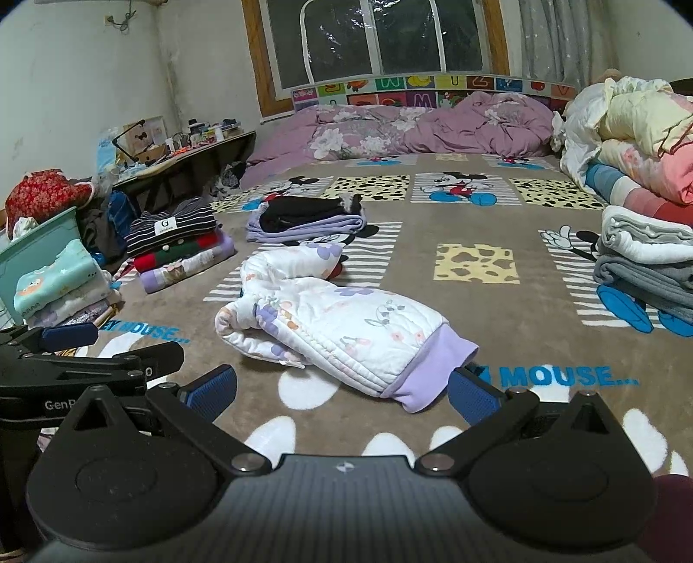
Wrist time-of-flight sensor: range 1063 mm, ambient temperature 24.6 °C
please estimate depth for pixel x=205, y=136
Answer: Around 166.9 centimetres.
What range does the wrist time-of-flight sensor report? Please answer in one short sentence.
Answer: The wrist time-of-flight sensor reports a range of 1063 mm.
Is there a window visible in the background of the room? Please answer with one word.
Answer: Yes
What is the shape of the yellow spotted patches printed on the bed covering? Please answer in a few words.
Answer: Roughly rectangular
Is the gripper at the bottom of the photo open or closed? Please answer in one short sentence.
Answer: The gripper is open.
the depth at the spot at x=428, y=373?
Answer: Around 30.9 centimetres.
